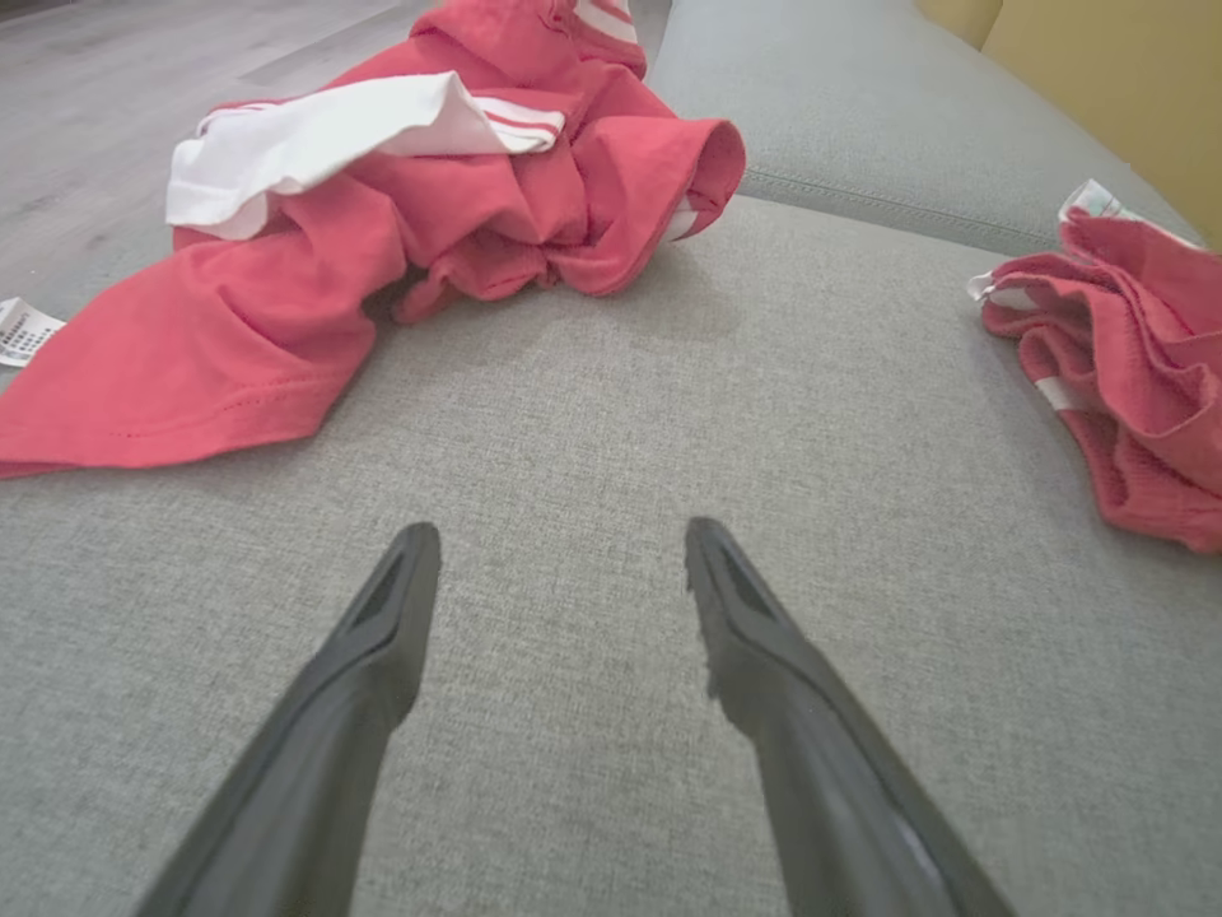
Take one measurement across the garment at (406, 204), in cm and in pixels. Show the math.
True size ≈ 25.9 cm
Edges: (2, 395), (649, 90)
Size in pixels = √((649 - 2)² + (395 - 90)²) = 715 px
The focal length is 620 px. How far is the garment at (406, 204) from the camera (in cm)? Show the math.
Depth = focal length · true size / size in pixels = 620 · 25.9 / 715 = 22.5 cm
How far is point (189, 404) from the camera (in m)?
0.18
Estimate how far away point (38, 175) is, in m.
1.03
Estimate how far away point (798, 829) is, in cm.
6.5
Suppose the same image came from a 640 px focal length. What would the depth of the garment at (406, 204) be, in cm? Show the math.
Depth = focal length · true size / size in pixels = 640 · 25.9 / 715 = 23.2 cm
